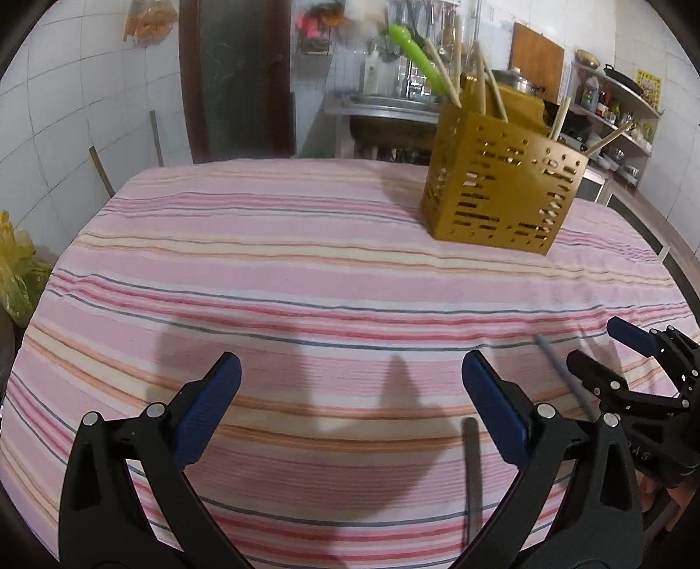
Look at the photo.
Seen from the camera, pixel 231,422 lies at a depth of 12.4 cm.
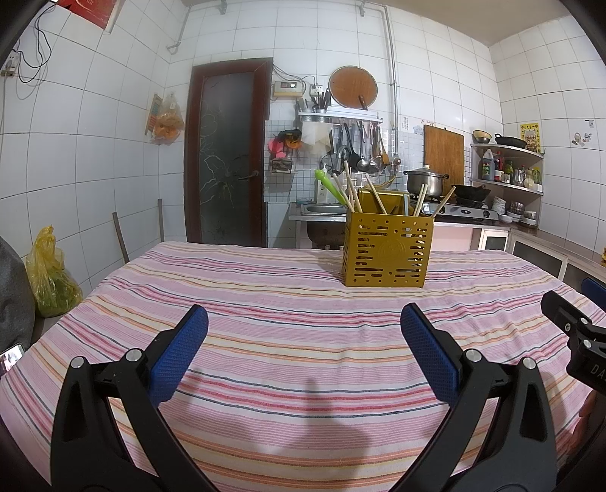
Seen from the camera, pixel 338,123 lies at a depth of 146.0 cm.
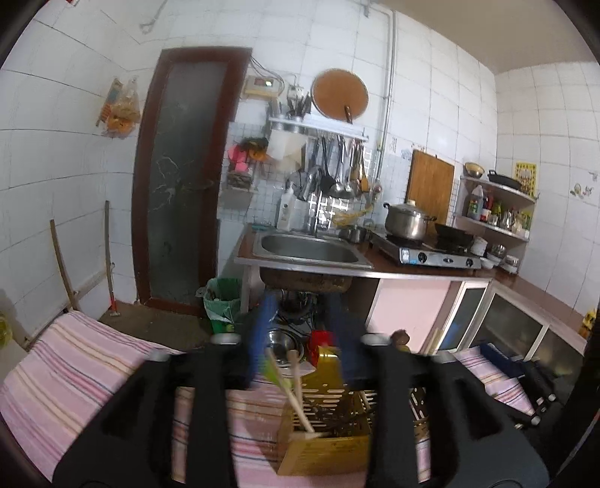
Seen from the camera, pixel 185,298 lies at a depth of 148.8 cm.
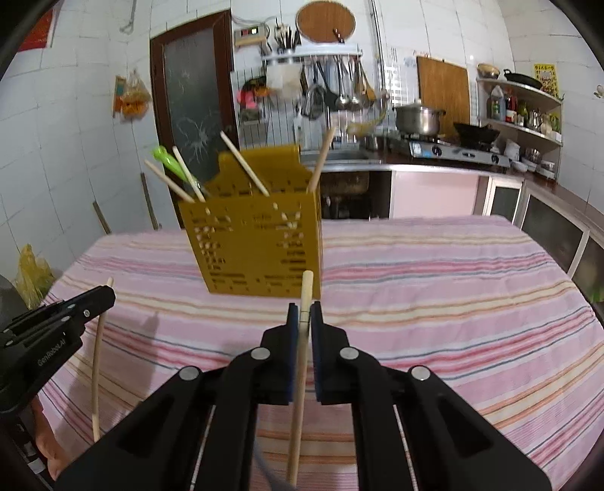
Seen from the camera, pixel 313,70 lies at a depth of 108.4 cm.
